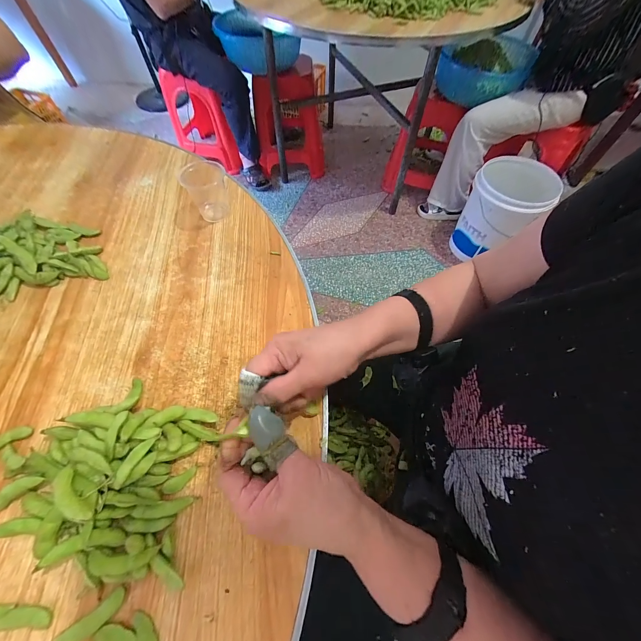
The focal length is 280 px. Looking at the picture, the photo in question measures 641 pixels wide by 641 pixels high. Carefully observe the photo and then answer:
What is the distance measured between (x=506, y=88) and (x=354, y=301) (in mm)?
984

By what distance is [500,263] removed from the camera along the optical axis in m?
0.31

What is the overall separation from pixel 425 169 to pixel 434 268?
0.78 metres

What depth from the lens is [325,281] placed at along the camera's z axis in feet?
4.10

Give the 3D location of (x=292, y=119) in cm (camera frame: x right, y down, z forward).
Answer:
(-15.4, -111.2, 155.0)

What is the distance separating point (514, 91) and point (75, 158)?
4.577 ft

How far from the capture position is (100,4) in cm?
147.4

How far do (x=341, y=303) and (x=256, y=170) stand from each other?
2.871 feet

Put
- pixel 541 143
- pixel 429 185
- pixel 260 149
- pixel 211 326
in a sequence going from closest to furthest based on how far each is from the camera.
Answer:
pixel 211 326
pixel 541 143
pixel 260 149
pixel 429 185

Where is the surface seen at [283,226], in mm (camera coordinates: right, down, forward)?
(-188, -471, 1410)

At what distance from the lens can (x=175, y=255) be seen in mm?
404

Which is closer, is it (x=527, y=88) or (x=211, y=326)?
(x=211, y=326)

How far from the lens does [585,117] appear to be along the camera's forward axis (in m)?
1.04

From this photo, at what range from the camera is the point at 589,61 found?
0.90m

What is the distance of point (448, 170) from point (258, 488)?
4.825 ft

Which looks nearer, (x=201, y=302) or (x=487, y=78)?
(x=201, y=302)

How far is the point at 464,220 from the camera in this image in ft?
3.90

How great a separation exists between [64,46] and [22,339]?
245.4cm

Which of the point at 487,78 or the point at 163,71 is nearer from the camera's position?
the point at 487,78

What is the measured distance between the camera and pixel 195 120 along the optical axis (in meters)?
1.69

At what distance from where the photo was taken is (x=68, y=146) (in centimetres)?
51.4

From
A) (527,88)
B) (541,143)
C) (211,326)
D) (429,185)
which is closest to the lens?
(211,326)

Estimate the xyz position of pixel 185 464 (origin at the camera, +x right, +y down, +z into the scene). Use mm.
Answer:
(-132, 140, 274)
